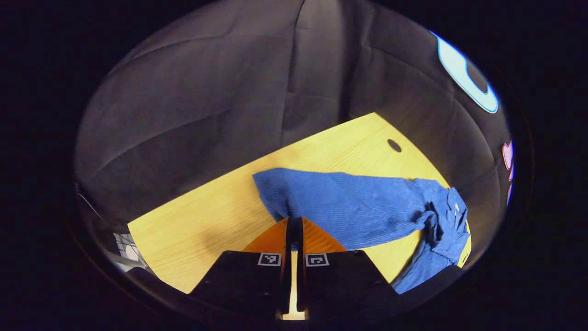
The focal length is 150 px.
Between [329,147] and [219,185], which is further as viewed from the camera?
[329,147]

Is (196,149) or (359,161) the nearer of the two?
(359,161)

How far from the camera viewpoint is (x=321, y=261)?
69 mm

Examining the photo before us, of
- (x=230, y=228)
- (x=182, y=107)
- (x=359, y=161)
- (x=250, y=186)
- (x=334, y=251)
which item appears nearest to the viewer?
(x=334, y=251)

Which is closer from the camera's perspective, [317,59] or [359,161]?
[359,161]

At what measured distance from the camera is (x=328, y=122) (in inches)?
28.23

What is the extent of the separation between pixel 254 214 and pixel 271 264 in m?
0.126

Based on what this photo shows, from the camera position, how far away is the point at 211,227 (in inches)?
6.31

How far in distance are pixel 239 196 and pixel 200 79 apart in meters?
0.446

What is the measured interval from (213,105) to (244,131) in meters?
0.194

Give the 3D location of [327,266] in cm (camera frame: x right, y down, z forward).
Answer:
(1.9, 6.2, 6.3)

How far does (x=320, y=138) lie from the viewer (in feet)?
1.024

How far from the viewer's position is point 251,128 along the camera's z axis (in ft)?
1.927

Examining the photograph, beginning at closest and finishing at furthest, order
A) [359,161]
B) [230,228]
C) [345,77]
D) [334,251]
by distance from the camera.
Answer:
[334,251] → [230,228] → [359,161] → [345,77]

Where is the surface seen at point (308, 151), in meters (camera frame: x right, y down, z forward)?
(0.029, -0.038, 0.278)

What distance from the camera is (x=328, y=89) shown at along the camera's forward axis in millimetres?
539

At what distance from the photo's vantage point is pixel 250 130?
0.593 meters

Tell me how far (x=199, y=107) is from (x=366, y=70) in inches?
24.58

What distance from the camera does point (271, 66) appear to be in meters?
0.402

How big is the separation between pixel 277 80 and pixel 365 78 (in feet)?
1.126

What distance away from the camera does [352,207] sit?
0.659 ft

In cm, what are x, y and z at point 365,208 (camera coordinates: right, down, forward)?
(11.2, 6.9, 20.2)

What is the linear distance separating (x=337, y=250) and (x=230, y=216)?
0.487ft
